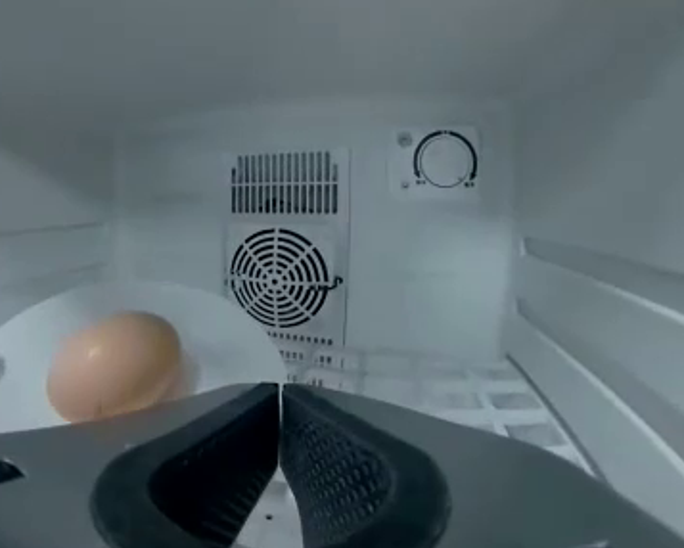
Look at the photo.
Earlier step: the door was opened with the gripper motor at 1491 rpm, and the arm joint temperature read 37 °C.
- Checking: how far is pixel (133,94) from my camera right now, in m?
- about 0.139 m
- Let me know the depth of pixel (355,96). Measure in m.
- about 0.177 m
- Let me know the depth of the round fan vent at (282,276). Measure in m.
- about 0.221 m
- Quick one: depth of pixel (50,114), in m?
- about 0.123 m
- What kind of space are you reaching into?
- Inside a small fridge
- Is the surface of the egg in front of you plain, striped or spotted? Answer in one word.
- Plain
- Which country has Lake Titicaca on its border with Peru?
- Bolivia
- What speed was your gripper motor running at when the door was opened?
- 1491 rpm
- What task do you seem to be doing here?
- I seem to be putting food on a plate into a fridge or taking it out.
